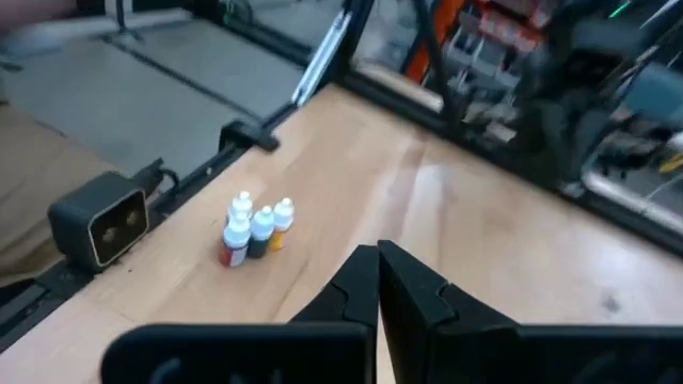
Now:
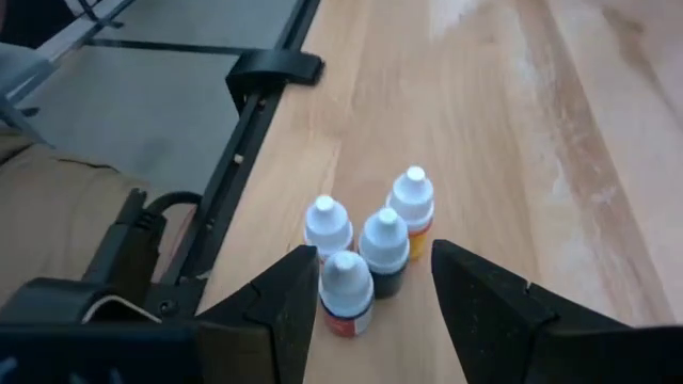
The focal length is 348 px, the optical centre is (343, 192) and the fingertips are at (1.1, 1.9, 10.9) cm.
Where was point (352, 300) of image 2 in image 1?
[237, 236]
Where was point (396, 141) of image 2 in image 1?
[297, 198]
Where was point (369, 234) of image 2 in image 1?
[256, 217]
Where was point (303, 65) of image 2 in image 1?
[268, 141]
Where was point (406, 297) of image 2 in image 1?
[263, 262]
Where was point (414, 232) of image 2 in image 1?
[278, 230]
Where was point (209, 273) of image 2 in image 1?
[169, 215]
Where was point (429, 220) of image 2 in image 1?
[287, 227]
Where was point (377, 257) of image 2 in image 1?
[256, 228]
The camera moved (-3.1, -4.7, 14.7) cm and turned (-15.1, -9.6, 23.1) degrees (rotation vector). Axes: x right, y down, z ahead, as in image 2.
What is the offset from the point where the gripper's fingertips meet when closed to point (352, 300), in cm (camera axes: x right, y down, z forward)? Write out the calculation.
In image 1: (237, 236)
Lens distortion: small
Without the rotation = (237, 236) rotated by (15.1, 9.6, -23.1) degrees = (304, 171)
Shift in y = 171 − 300 = -129 px
Pixels from centre = 171 − 192 = -21 px
Depth = (focal length × move down − pixels from centre × move ahead) / shift = (348 × (-4.7) − (-21) × 14.7) / (-129) = (-1635.6 − (-308.7)) / (-129) = -1326.9 / (-129) = 10.3 cm
Right of the camera = (x − centre x) × depth / focal length = (352 − 343) × 10.3 / 348 = 0.3 cm
Down from the camera = (y − centre y) × depth / focal length = (300 − 192) × 10.3 / 348 = 3.2 cm
Offset = (right, down, depth) − fingertips = (0.3, 3.2, 10.3) − (1.1, 1.9, 10.9) = (-0.8, 1.3, -0.6) cm
If I closed now, would that point be between the fingertips? maybe
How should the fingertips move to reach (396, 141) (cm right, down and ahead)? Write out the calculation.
In image 1: (297, 198)
Lens distortion: small
Without the rotation = (297, 198) rotated by (15.1, 9.6, -23.1) degrees = (341, 114)
Shift in x = 341 − 396 = -55 px
Pixels from centre = 341 − 343 = -2 px
Depth = (focal length × move right − pixels from centre × move ahead) / shift = (348 × (-3.1) − (-2) × 14.7) / (-55) = (-1078.8 − (-29.4)) / (-55) = -1049.4 / (-55) = 19.1 cm
Right of the camera = (x − centre x) × depth / focal length = (396 − 343) × 19.1 / 348 = 2.9 cm
Down from the camera = (y − centre y) × depth / focal length = (141 − 192) × 19.1 / 348 = -2.8 cm
Offset = (right, down, depth) − fingertips = (2.9, -2.8, 19.1) − (1.1, 1.9, 10.9) = (1.8, -4.7, 8.2) cm
If I closed now, would that point be between the fingertips? no
